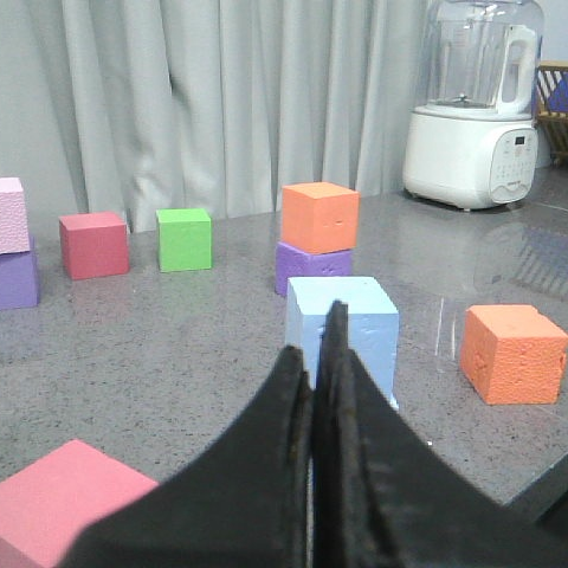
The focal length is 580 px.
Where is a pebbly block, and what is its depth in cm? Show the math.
Location: (514, 357)
Endpoints: (460, 354), (566, 354)
Size in the image = 566 − 460 = 106 px
Physical size ≈ 8.5 cm
Distance from the camera = focal length × physical size / size in the image = 580 × 8.5 / 106 = 46.5 cm
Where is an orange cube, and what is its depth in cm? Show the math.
Location: (318, 212)
Endpoints: (281, 216), (356, 220)
Size in the image = √((356 − 281)² + (220 − 216)²) = 75 px
Physical size ≈ 8.0 cm
Distance from the camera = focal length × physical size / size in the image = 580 × 8.0 / 75 = 61.9 cm
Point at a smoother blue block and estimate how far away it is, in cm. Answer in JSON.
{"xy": [374, 316], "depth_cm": 33.5}
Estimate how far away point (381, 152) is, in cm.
113.9
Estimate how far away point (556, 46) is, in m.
1.48
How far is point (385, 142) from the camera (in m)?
1.15
